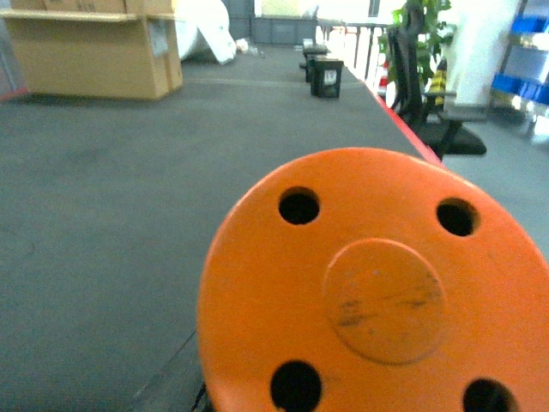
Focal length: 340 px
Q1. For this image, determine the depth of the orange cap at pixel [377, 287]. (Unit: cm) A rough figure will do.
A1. 7

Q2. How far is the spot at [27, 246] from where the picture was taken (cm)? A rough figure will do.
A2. 47

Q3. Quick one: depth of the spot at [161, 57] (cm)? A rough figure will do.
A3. 117

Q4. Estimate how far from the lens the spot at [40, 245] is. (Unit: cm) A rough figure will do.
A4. 47

